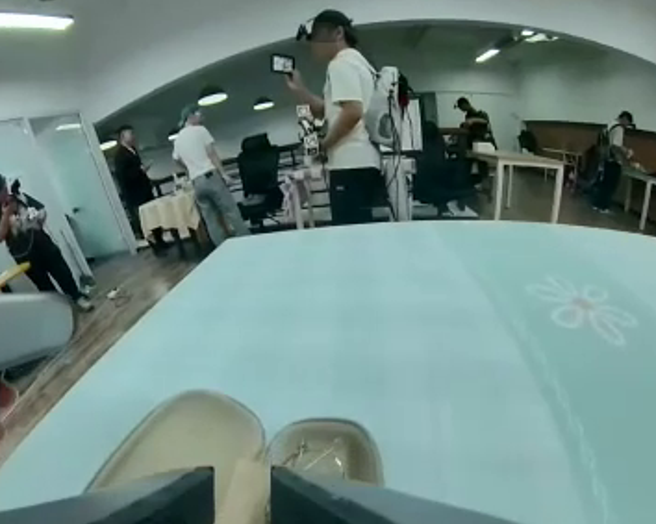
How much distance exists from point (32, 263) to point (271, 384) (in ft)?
9.376

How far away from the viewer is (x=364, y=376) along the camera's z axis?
0.234 metres

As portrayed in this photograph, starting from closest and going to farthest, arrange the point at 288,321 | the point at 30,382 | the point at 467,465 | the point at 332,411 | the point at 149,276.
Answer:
1. the point at 467,465
2. the point at 332,411
3. the point at 288,321
4. the point at 30,382
5. the point at 149,276

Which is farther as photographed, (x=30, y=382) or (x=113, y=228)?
(x=113, y=228)

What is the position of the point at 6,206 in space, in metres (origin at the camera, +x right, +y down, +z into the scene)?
(-2.516, -0.682, 1.388)

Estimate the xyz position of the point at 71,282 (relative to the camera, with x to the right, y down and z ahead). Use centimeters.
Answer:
(-238.8, 5.7, 195.1)

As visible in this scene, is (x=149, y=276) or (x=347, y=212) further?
(x=149, y=276)

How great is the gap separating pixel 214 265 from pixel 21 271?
1983 millimetres

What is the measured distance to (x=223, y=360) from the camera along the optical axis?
0.853ft

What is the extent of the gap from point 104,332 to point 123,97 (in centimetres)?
315.4

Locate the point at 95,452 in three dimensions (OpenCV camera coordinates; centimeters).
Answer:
(-18.6, 15.3, 14.0)

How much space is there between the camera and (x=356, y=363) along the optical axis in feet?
0.821

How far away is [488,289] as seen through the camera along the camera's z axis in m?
0.364

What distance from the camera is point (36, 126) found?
7.296 ft

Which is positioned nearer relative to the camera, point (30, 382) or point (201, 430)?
point (201, 430)

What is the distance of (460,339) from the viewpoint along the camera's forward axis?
27.6 centimetres

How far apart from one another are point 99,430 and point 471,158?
144.30 inches

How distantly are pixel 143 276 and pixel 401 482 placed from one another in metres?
3.224

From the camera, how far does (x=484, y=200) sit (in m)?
3.856

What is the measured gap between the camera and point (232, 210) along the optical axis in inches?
97.42

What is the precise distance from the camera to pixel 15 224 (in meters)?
1.488

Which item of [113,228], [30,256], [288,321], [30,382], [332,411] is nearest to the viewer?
[332,411]

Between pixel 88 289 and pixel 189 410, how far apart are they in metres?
3.495
